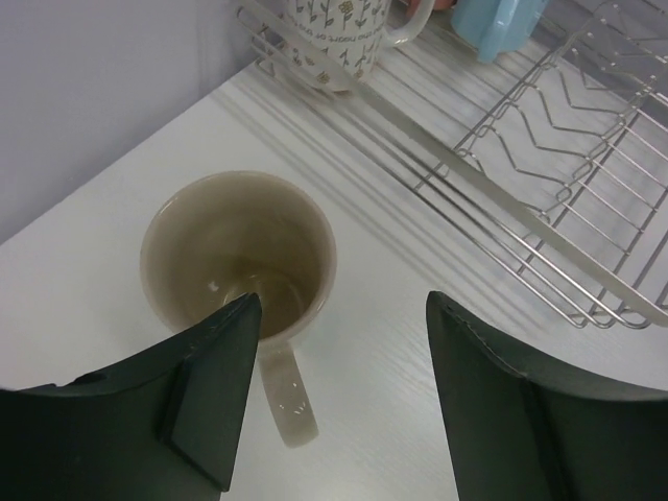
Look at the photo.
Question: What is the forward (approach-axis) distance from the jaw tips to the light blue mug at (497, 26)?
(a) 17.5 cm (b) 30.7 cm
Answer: b

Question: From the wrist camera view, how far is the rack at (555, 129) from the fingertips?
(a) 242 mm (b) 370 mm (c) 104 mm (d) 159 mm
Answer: b

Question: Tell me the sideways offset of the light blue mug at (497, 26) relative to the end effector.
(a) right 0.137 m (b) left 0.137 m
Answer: a

